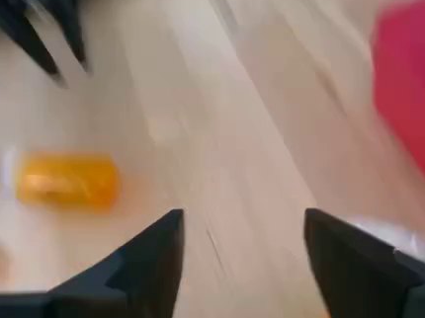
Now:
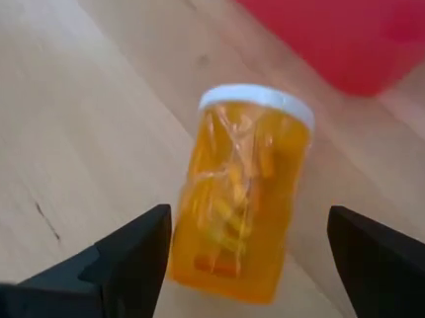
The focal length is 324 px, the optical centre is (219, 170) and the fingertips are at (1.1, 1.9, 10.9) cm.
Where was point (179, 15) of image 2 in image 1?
[333, 120]
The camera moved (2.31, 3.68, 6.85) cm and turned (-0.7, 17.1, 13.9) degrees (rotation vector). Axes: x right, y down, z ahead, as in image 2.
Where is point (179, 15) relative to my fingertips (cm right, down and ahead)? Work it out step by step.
Match in image 1: (333, 120)
Lens distortion: small
Without the rotation = (333, 120) rotated by (0.7, -17.1, -13.9) degrees = (218, 105)
Shift in y = 105 − 15 = 90 px
Pixels from centre = 105 − 170 = -65 px
Depth = (focal length × move down − pixels from centre × move ahead) ÷ shift = (324 × 3.68 − (-65) × 6.85) ÷ 90 = (1192.32 − (-445.25)) ÷ 90 = 1637.57 ÷ 90 = 18.2 cm
Right of the camera = (x − centre x) × depth ÷ focal length = (179 − 219) × 18.2 ÷ 324 = -2.2 cm
Down from the camera = (y − centre y) × depth ÷ focal length = (15 − 170) × 18.2 ÷ 324 = -8.7 cm
Offset = (right, down, depth) − fingertips = (-2.2, -8.7, 18.2) − (1.1, 1.9, 10.9) = (-3.3, -10.6, 7.3) cm
Would closing now pinch that exact spot? no
